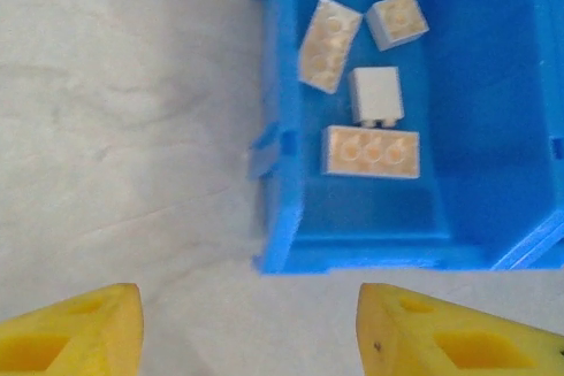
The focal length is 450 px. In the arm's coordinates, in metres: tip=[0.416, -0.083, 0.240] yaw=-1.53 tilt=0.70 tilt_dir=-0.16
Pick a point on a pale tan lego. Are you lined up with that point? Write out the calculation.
Pale tan lego: pixel (360, 152)
Spot straight below the gripper: (194, 261)
Offset right in the picture ≈ 0.110 m
Offset up in the picture ≈ 0.072 m
Picture right, in the arm's axes = (cos(yaw), sin(yaw)) = (cos(-1.53), sin(-1.53)) = (0.041, -0.999)
Picture up, in the arm's axes = (-sin(yaw), cos(yaw)) = (0.999, 0.041)
Move = offset right * picture right + offset up * picture up = 0.110 * (0.041, -0.999) + 0.072 * (0.999, 0.041) = (0.076, -0.107) m
New position = tip + move = (0.416, -0.083) + (0.076, -0.107) = (0.492, -0.190) m
Length of the move = sqrt(0.076^2 + (-0.107)^2) = 0.131 m
Lined up (within 0.02 m)? 0.131 >= 0.02, so no
